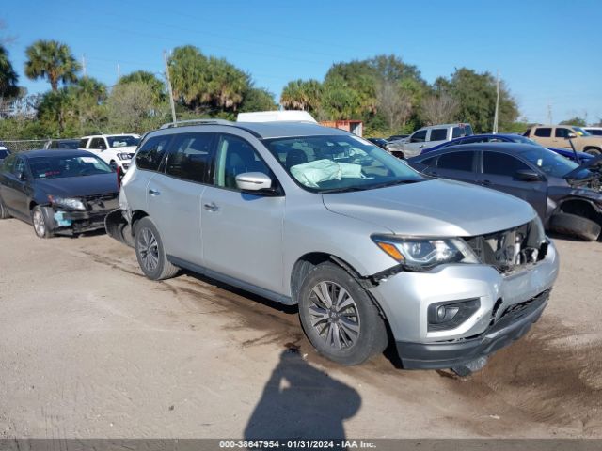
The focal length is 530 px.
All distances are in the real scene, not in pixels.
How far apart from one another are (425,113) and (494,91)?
7931 mm

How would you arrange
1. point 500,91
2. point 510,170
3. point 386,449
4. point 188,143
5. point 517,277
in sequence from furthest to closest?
point 500,91 > point 510,170 > point 188,143 > point 517,277 > point 386,449

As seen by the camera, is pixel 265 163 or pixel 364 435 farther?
pixel 265 163

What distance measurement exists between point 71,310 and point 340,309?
320 centimetres

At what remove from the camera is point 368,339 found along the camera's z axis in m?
3.76

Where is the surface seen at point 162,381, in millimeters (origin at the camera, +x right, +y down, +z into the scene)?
(-1049, 1177, 3988)

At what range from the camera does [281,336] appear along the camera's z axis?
15.6 feet

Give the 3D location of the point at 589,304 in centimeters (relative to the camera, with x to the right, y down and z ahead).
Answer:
(291, 80, 533)

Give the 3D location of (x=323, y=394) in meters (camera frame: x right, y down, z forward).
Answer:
(0.16, 1.19, 3.73)

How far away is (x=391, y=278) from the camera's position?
353 centimetres

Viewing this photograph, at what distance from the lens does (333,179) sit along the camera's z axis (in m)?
4.58

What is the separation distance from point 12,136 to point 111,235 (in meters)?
33.6

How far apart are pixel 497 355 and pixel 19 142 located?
3336 centimetres

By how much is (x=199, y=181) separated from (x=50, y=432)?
2.74m

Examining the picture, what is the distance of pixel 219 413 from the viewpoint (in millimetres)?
3518

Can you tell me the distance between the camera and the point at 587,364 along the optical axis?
4.05 m

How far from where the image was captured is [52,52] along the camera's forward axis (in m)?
41.2

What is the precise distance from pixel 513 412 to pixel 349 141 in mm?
2955

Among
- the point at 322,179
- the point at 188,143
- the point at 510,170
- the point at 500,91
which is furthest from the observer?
the point at 500,91

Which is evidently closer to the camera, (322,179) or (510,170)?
(322,179)

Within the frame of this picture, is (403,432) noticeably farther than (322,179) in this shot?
No

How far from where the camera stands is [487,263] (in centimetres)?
366

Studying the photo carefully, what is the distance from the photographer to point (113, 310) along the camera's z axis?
556cm
